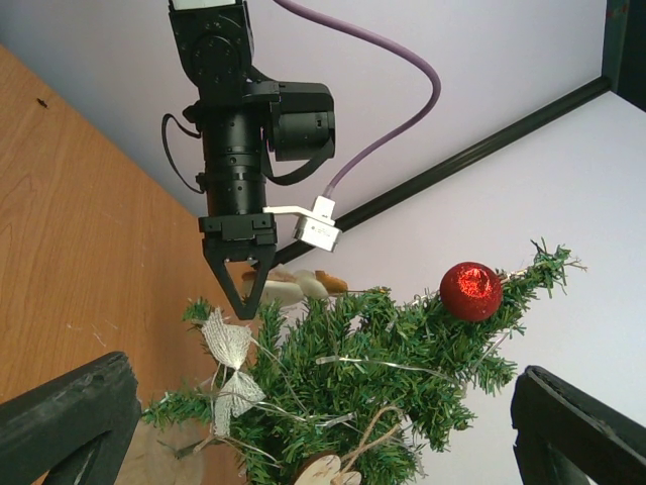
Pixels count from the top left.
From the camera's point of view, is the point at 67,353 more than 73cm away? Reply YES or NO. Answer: NO.
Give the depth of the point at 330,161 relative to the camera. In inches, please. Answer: 35.0in.
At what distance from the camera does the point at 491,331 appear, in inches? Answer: 13.4in.
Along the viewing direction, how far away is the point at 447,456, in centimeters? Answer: 65.5cm.
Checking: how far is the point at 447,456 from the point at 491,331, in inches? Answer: 16.8in.
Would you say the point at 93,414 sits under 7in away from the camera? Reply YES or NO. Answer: YES.
